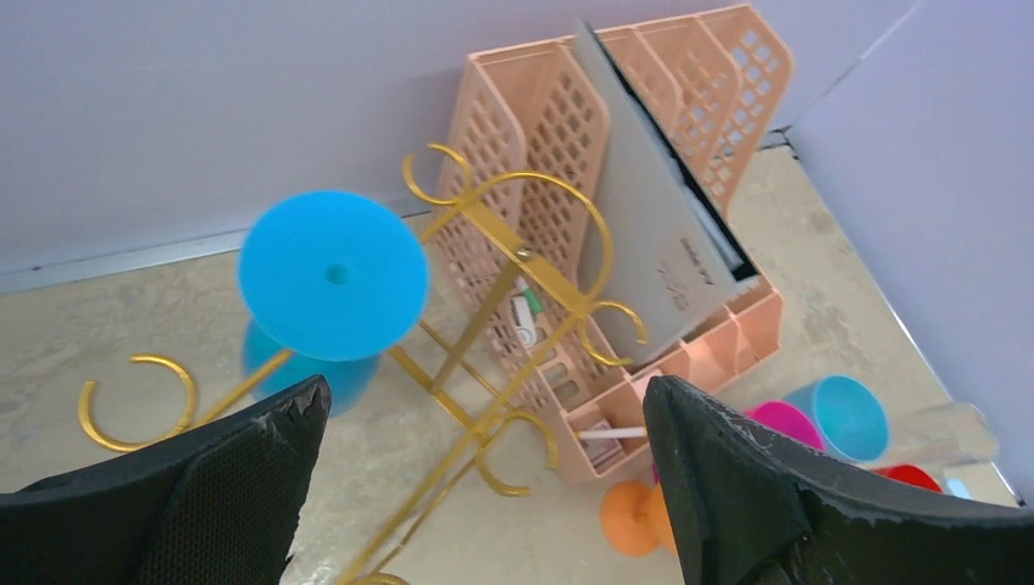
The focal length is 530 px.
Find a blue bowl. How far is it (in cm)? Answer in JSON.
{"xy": [838, 402], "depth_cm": 52.1}
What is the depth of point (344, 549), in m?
0.471
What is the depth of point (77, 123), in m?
0.367
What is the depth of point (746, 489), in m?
0.091
